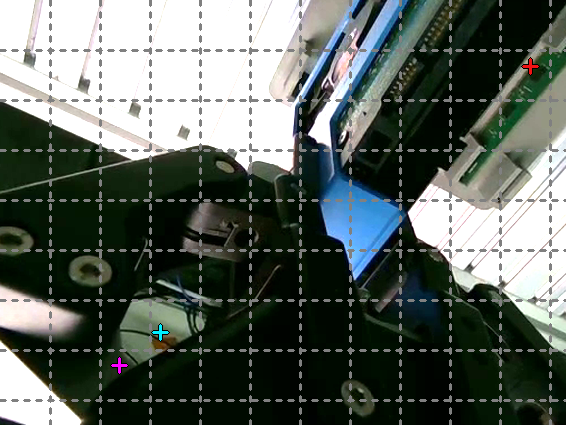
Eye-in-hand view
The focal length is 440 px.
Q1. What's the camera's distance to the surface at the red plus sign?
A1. 11.7 in

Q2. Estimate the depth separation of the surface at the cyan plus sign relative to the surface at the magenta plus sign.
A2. 53.1 in

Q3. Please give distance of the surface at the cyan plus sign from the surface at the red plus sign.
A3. 52.9 in

